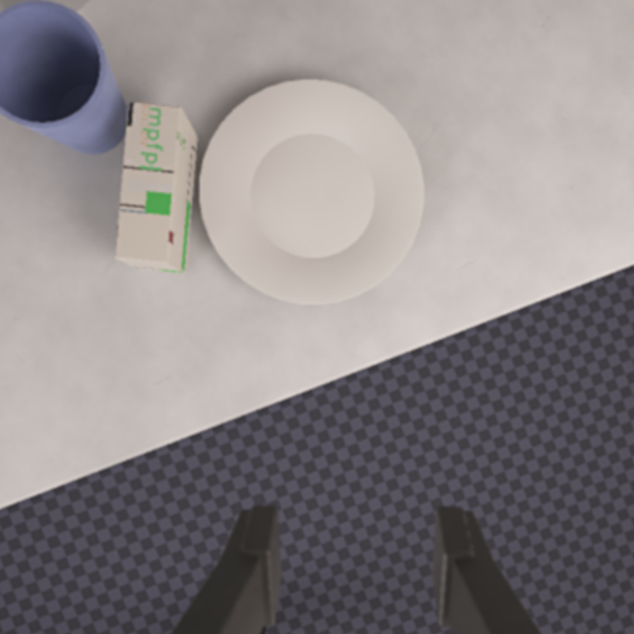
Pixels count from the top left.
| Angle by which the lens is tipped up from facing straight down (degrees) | 3 degrees |
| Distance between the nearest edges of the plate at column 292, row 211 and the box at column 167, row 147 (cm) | 0.7 cm |
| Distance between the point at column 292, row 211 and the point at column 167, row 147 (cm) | 10.6 cm |
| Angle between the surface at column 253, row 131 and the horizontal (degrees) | 17 degrees |
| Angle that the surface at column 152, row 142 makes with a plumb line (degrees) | 90 degrees |
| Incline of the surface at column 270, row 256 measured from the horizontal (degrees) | 23 degrees |
